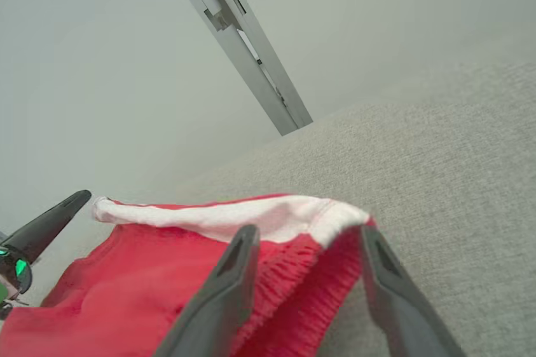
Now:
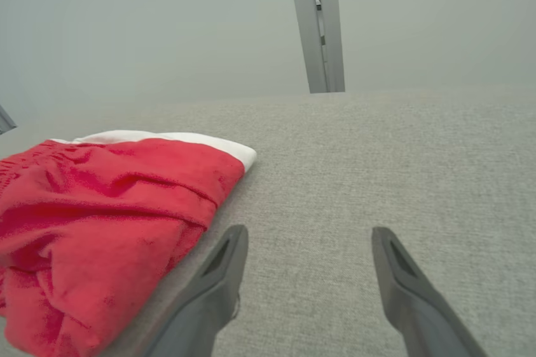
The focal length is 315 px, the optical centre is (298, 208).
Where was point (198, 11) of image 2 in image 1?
[154, 105]
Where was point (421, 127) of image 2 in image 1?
[361, 147]
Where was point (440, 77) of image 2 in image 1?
[400, 72]
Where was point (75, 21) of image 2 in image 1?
[58, 155]
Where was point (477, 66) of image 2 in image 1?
[432, 46]
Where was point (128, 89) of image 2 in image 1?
[123, 196]
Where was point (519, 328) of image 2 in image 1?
out of view
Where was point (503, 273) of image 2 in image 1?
[478, 321]
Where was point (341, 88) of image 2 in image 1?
[310, 120]
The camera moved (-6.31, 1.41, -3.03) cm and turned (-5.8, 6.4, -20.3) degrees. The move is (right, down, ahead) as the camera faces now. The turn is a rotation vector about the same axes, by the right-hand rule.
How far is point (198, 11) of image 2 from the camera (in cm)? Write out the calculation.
Match in image 1: (154, 105)
Lens distortion: small
With the camera's turn undone = (154, 105) rotated by (5.8, -6.4, 20.3) degrees = (158, 7)
Disparity in x = 158 − 198 = -40 px
Pixels from centre = 158 − 298 = -140 px
Depth = (focal length × move right − pixels from centre × move ahead) / disparity = (315 × (-6.31) − (-140) × (-3.03)) / (-40) = (-1987.65 − 424.2) / (-40) = -2411.85 / (-40) = 60.3 cm
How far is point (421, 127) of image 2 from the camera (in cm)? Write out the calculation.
Match in image 1: (361, 147)
Lens distortion: small
With the camera's turn undone = (361, 147) rotated by (5.8, -6.4, 20.3) degrees = (349, 135)
Disparity in x = 349 − 421 = -72 px
Pixels from centre = 349 − 298 = 51 px
Depth = (focal length × move right − pixels from centre × move ahead) / disparity = (315 × (-6.31) − 51 × (-3.03)) / (-72) = (-1987.65 − (-154.53)) / (-72) = -1833.12 / (-72) = 25.5 cm
